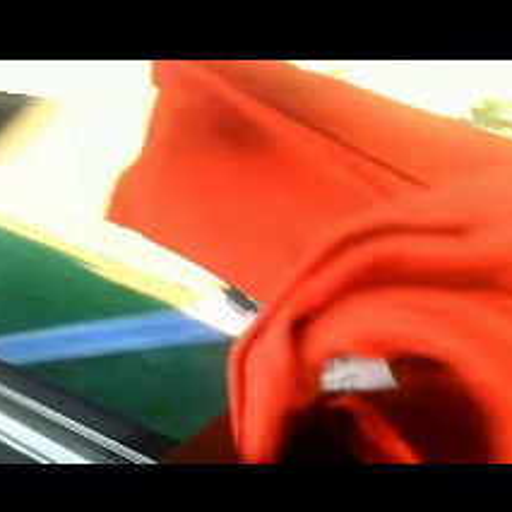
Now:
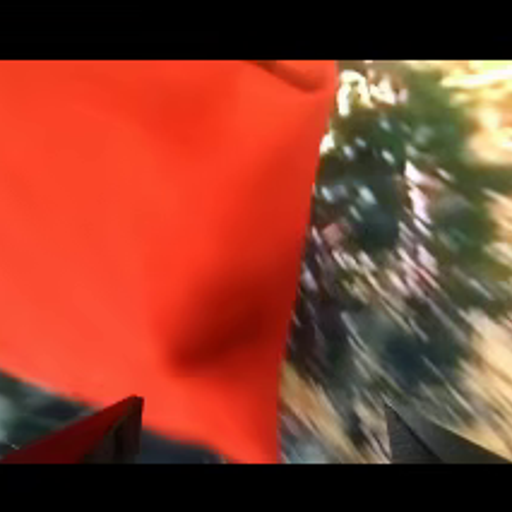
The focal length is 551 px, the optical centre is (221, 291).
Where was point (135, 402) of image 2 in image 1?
on the gripper
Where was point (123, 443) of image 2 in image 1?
on the gripper
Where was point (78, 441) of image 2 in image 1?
on the gripper
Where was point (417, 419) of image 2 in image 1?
on the gripper
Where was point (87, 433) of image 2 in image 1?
on the gripper
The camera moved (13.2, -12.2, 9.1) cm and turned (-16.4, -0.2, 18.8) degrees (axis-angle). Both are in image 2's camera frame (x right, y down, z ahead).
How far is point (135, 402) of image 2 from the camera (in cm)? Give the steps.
Match in image 1: it moves with the camera, so can't triangulate
Depth ≈ 16.0 cm
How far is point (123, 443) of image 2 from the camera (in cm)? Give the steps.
Match in image 1: it moves with the camera, so can't triangulate
Depth ≈ 14.7 cm
